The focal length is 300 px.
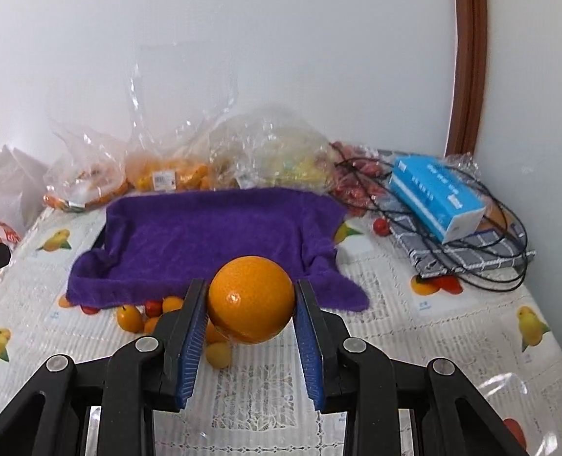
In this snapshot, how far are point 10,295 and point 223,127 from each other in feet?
1.520

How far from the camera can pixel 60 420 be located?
42mm

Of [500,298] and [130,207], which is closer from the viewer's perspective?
[500,298]

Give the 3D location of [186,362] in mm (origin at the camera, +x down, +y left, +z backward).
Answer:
(36, 24, -72)

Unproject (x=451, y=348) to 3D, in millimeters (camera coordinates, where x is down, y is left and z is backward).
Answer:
(140, -200, -289)

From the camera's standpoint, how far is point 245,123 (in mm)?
406

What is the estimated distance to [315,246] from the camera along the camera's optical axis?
38.0cm

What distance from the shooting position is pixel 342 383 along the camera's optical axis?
6.7cm

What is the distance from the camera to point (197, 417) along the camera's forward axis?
24.1 centimetres

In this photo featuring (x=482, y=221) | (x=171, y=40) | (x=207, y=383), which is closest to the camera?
(x=207, y=383)

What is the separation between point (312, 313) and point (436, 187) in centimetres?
40.5

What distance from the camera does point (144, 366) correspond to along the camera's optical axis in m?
0.065

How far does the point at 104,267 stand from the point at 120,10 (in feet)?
1.664

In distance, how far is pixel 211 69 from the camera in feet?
1.368

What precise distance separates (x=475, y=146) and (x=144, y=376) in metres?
0.751

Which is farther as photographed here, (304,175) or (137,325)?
(304,175)

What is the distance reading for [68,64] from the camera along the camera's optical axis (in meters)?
0.475
